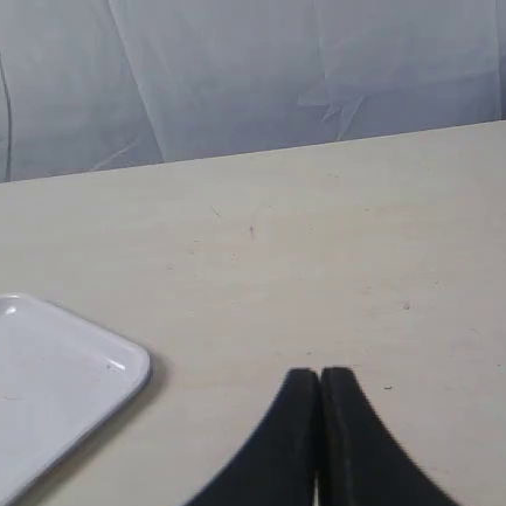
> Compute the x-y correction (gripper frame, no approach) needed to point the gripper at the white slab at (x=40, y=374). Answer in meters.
left 0.190 m / down 0.142 m
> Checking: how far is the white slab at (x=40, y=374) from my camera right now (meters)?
0.397 m
